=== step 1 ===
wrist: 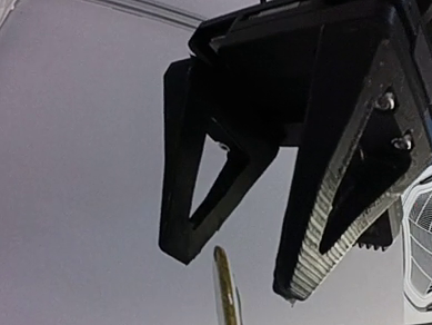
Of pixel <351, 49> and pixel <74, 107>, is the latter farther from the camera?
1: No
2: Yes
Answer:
2
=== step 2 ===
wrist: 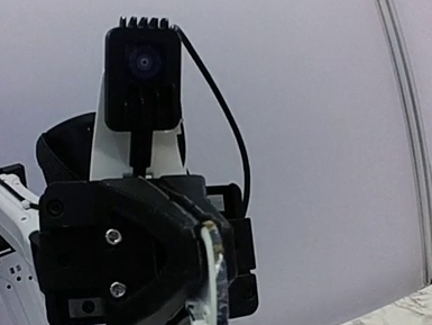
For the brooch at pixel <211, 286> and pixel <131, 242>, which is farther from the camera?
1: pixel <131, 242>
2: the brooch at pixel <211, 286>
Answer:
1
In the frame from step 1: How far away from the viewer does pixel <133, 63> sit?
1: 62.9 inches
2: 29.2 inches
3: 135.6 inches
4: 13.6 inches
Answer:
2
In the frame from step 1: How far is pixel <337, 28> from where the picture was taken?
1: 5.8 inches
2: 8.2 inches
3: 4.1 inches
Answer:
3
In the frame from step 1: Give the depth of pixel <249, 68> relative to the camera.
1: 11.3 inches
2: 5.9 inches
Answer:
2
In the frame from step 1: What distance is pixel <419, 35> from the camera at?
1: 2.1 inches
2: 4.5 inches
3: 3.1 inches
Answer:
2
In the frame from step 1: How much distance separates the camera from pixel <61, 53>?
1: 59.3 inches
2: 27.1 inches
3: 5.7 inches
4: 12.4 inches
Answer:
2
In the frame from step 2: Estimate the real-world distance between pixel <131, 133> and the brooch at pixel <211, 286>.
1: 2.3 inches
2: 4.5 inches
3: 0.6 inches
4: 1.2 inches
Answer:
2
